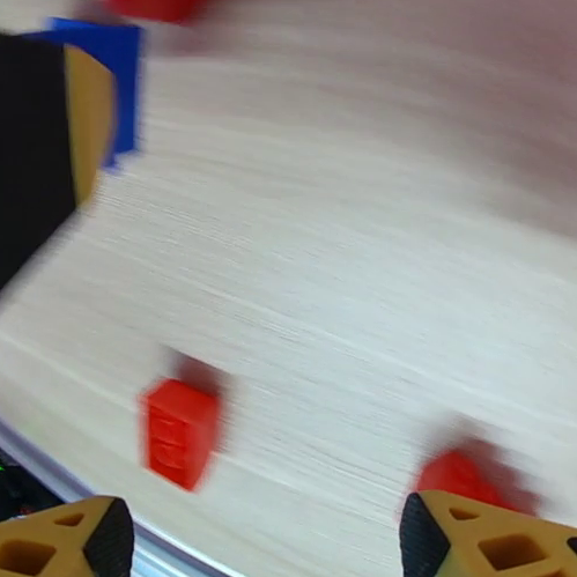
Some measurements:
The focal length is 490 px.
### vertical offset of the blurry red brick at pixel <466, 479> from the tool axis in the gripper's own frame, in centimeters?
Move 5 cm down.

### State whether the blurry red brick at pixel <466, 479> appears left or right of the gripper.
Easy: right.

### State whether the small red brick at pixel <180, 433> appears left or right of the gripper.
Easy: left.

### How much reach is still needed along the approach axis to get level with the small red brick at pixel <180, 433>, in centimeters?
10 cm in the pointing direction.

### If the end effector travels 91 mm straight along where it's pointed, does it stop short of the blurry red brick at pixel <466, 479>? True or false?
false

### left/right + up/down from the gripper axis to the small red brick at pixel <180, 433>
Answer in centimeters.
The gripper should go 4 cm left and 7 cm down.

